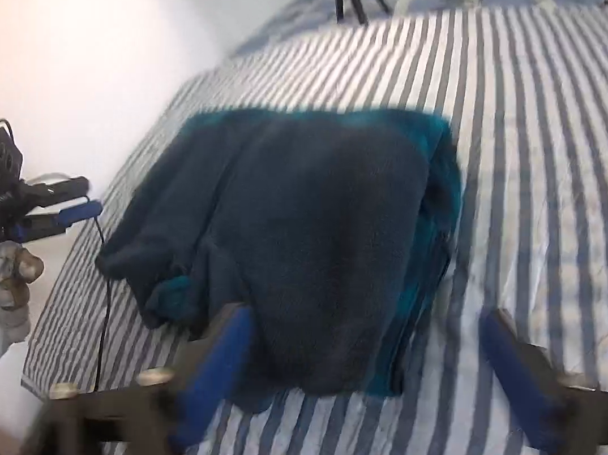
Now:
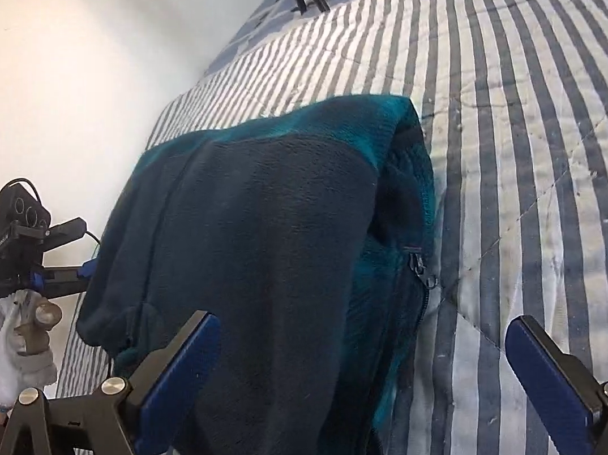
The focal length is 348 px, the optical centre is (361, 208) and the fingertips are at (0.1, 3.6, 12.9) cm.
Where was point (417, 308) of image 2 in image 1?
[440, 272]
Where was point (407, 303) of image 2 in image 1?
[435, 267]
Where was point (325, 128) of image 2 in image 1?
[397, 129]
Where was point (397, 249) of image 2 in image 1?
[433, 225]
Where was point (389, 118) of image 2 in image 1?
[437, 132]
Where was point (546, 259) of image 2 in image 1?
[534, 250]
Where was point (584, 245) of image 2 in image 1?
[563, 244]
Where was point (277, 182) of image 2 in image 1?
[355, 162]
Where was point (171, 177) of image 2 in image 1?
[239, 138]
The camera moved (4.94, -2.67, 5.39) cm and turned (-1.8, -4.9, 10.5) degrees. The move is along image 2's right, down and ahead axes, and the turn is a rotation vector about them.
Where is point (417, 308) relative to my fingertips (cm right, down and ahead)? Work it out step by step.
In image 1: (440, 272)
Lens distortion: small
Corrected for the turn = (440, 272) rotated by (1.8, 4.9, -10.5) degrees = (481, 244)
Parallax in x = 481 − 417 = 64 px
Pixels from centre = 481 − 361 = 120 px
Depth = (focal length × move right − pixels from centre × move ahead) ÷ parallax = (348 × 4.94 − 120 × 5.39) ÷ 64 = (1719.12 − 646.8) ÷ 64 = 1072.32 ÷ 64 = 16.8 cm
Right of the camera ≈ 2.8 cm
Down from the camera ≈ 5.0 cm
Offset = (right, down, depth) − fingertips = (2.8, 5.0, 16.8) − (0.1, 3.6, 12.9) = (2.7, 1.4, 3.9) cm
Between the fingers? no
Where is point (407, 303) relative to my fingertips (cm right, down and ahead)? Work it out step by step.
In image 1: (435, 267)
Lens distortion: small
Corrected for the turn = (435, 267) rotated by (1.8, 4.9, -10.5) degrees = (475, 240)
Parallax in x = 475 − 407 = 68 px
Pixels from centre = 475 − 361 = 114 px
Depth = (focal length × move right − pixels from centre × move ahead) ÷ parallax = (348 × 4.94 − 114 × 5.39) ÷ 68 = (1719.12 − 614.46) ÷ 68 = 1104.66 ÷ 68 = 16.2 cm
Right of the camera ≈ 2.2 cm
Down from the camera ≈ 4.6 cm
Offset = (right, down, depth) − fingertips = (2.2, 4.6, 16.2) − (0.1, 3.6, 12.9) = (2.1, 1.0, 3.3) cm
Between the fingers? no
